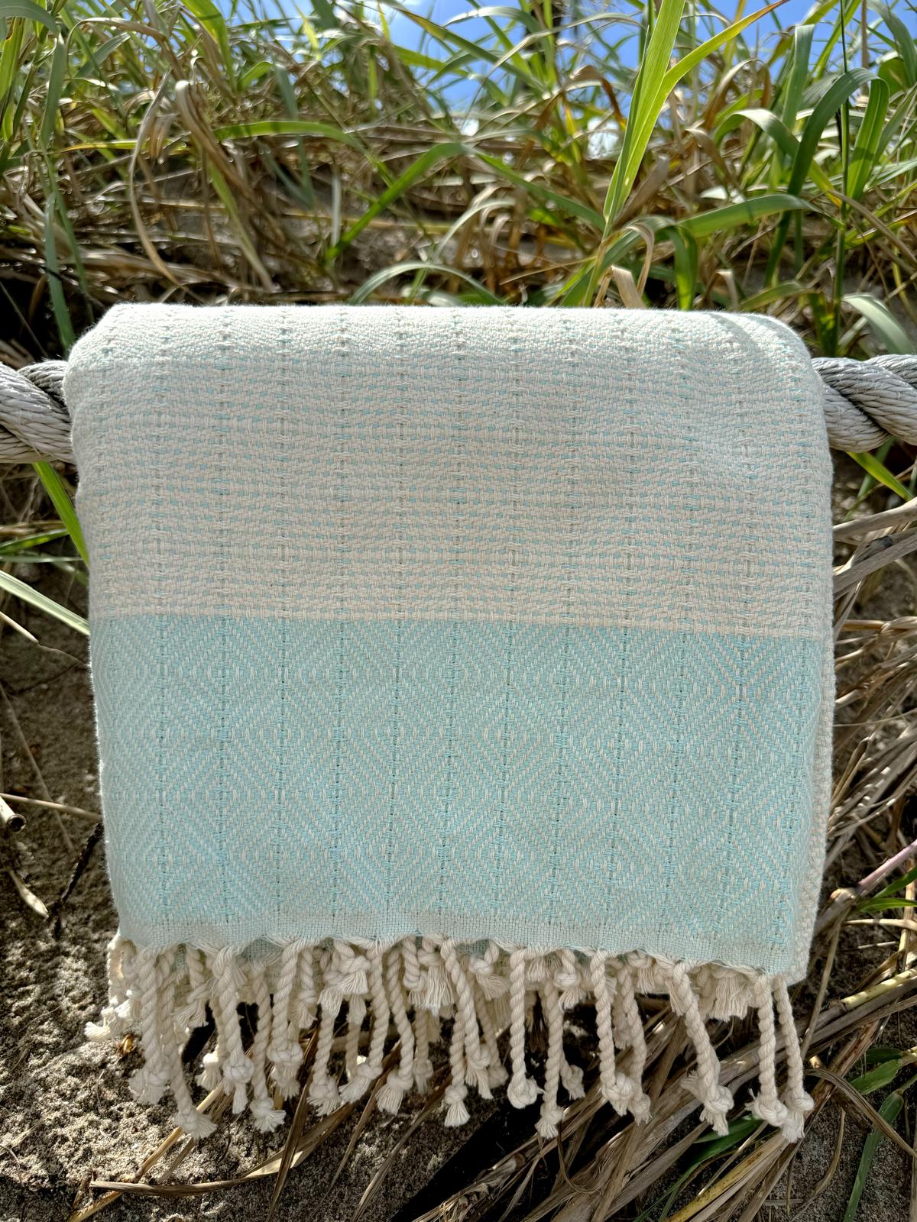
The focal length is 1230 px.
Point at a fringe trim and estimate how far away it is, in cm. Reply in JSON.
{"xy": [419, 1018], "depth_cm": 61.3}
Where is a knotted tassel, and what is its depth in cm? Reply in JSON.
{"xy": [405, 1036], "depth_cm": 57.6}
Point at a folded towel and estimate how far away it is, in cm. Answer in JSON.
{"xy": [456, 690], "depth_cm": 56.2}
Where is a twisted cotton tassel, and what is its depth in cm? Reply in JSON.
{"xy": [177, 1075], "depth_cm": 57.8}
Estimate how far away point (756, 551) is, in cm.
55.9
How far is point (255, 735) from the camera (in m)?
0.560
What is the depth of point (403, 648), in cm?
56.2
